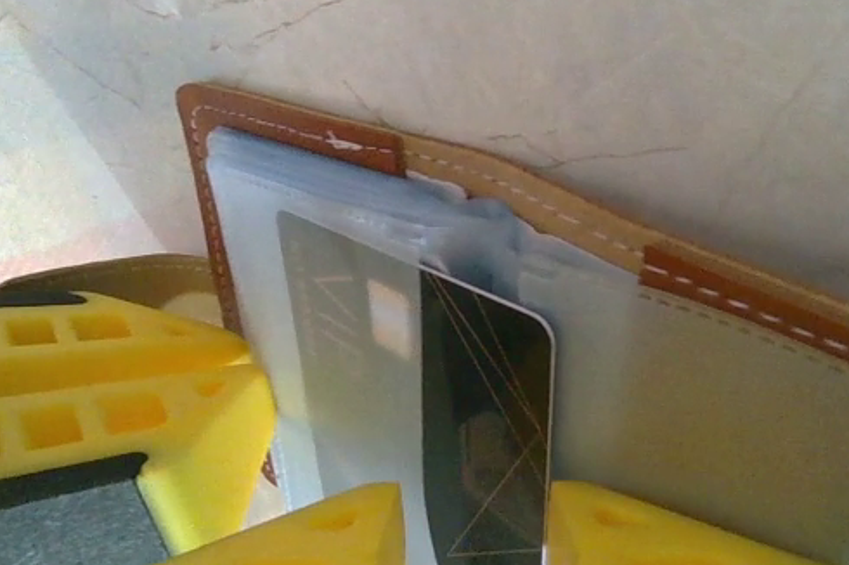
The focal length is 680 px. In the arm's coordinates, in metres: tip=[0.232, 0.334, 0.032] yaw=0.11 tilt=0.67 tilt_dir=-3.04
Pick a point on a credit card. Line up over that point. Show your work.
Credit card: at (489, 486)
Where the gripper would land: (511, 480)
Gap right in the picture ~ -0.003 m
Gap up in the picture ~ -0.004 m
Picture right, in the arm's axes = (cos(yaw), sin(yaw)) = (cos(0.11), sin(0.11)) = (0.994, 0.110)
Picture up, in the arm's axes = (-sin(yaw), cos(yaw)) = (-0.110, 0.994)
Move = gap right * picture right + gap up * picture up = -0.003 * (0.994, 0.110) + (-0.004) * (-0.110, 0.994) = (-0.003, -0.004) m
Target = tip + move = (0.232, 0.334) + (-0.003, -0.004) = (0.229, 0.330) m
Length of the move = sqrt((-0.003)**2 + (-0.004)**2) = 0.005 m
Lined up already (within 0.02 m)? 0.005 < 0.02, so yes
